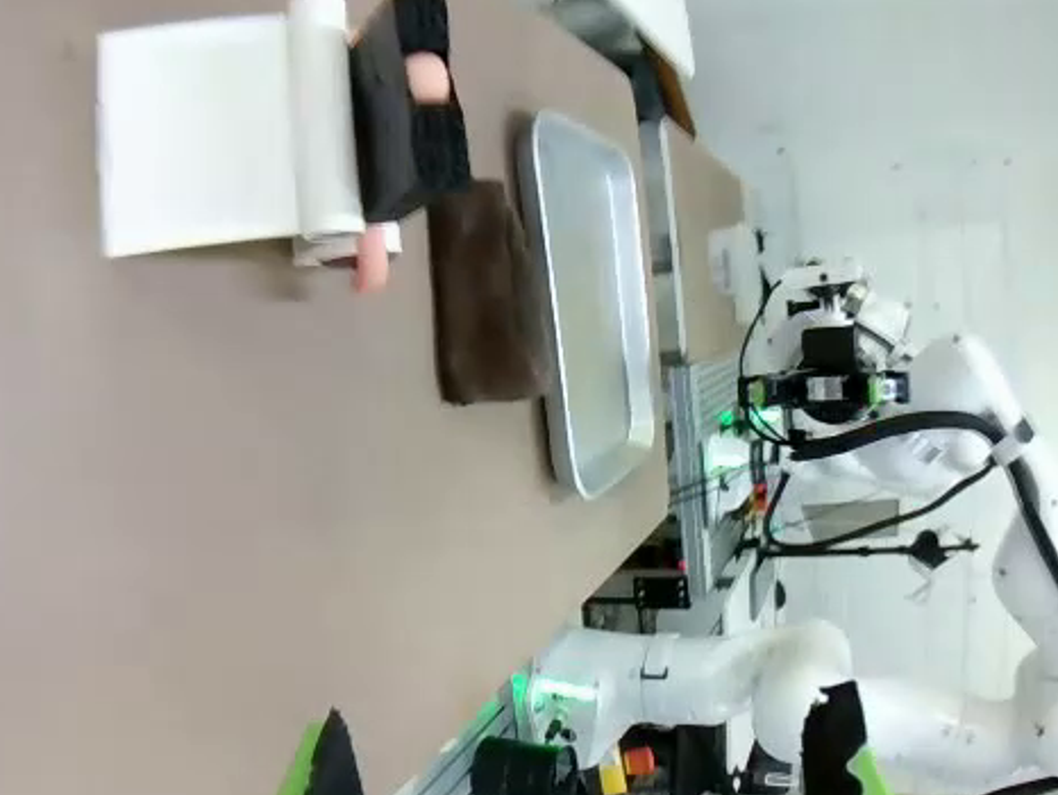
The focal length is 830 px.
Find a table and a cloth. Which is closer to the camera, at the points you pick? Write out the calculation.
Table: pixel (17, 494), depth ≈ 27.4 cm
Cloth: pixel (486, 287), depth ≈ 59.1 cm
Comparison: 27.4 < 59.1
Closer: table
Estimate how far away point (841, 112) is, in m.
3.22
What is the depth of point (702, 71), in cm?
345.1
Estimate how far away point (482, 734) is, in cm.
92.0
